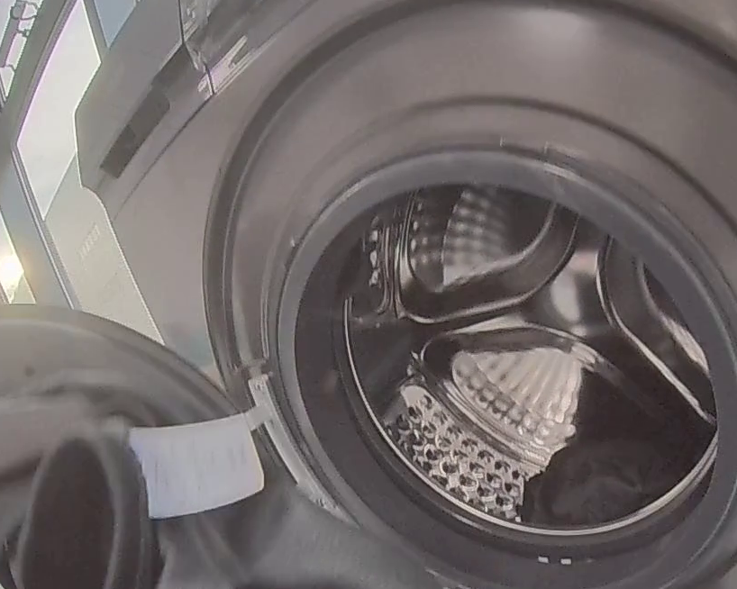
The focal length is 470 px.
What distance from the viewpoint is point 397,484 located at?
1.298 feet

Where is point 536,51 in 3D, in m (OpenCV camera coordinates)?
(0.068, -0.110, 0.195)

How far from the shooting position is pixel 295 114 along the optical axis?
0.928 ft

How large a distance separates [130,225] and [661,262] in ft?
1.369

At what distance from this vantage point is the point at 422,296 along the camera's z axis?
2.101 ft

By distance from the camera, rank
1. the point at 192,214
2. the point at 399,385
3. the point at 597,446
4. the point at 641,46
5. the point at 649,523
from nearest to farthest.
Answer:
the point at 641,46, the point at 649,523, the point at 192,214, the point at 597,446, the point at 399,385

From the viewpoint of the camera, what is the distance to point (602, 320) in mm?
480

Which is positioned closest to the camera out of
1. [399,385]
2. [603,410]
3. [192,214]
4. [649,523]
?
[649,523]

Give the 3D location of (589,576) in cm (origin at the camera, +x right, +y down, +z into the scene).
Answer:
(15.6, 19.9, 26.8)

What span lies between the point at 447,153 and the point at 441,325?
0.415 meters

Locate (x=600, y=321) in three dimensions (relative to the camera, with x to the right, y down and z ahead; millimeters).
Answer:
(254, 21, 482)

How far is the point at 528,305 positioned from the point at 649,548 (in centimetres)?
32.3

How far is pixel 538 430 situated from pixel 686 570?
1.163 ft

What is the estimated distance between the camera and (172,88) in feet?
1.069

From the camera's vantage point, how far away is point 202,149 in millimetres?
331

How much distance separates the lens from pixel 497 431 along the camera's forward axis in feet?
1.913

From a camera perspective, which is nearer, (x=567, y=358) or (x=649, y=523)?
(x=649, y=523)

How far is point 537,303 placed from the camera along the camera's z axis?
0.524 metres

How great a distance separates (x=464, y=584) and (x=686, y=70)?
1.200 feet

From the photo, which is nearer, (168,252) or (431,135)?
(431,135)

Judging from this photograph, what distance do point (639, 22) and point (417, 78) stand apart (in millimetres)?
106

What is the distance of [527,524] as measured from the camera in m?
0.367

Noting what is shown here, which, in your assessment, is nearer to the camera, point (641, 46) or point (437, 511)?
point (641, 46)
